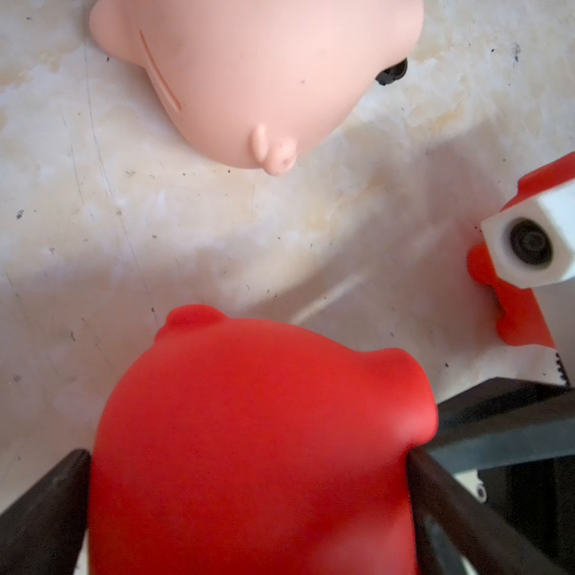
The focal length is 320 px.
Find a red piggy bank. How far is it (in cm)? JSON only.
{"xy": [260, 428], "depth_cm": 7.6}
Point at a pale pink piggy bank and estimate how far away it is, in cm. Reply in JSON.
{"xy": [260, 70], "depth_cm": 10.8}
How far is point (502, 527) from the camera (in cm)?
6.6
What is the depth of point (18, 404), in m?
0.135
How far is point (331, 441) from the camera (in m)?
0.076
